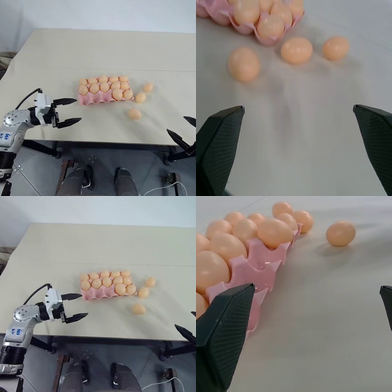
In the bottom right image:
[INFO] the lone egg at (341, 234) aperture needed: 0.04 meters
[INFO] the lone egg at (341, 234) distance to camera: 0.26 meters
